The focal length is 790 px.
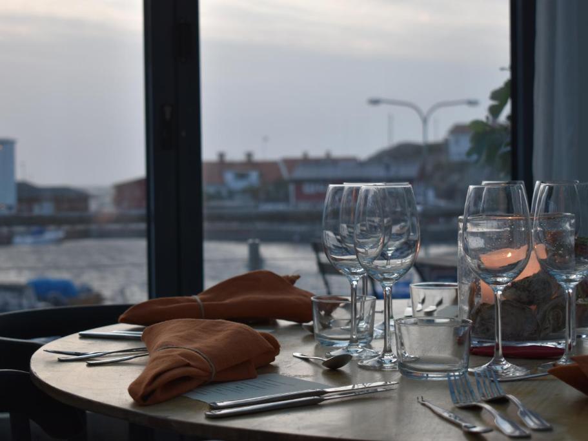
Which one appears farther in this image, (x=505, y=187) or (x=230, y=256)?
(x=230, y=256)

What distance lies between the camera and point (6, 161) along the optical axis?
2687 mm

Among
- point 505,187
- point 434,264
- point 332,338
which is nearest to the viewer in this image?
point 505,187

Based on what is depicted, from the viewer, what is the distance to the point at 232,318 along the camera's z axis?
4.83ft

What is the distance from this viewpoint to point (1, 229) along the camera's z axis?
270cm

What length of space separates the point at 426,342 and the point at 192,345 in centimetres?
30

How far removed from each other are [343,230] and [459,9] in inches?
87.2

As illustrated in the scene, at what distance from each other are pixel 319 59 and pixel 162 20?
663 millimetres

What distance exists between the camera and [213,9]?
111 inches

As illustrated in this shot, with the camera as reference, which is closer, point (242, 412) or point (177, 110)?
point (242, 412)

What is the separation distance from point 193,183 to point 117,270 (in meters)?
0.42

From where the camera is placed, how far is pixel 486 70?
312cm

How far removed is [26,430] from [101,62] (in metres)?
1.73

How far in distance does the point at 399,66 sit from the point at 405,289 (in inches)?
33.9

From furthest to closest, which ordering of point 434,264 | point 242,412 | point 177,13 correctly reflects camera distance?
1. point 434,264
2. point 177,13
3. point 242,412

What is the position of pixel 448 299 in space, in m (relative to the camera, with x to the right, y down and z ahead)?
(0.27, 0.14, 1.40)

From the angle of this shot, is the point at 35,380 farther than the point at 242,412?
Yes

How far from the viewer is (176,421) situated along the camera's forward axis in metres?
0.86

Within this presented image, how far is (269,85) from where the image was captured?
2.97 metres

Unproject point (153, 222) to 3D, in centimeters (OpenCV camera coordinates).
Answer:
(-47, 1, 268)

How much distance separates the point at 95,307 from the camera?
1.85 m

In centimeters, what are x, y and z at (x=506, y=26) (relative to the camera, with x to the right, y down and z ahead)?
(84, -76, 314)

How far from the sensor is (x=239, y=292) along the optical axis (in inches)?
60.6
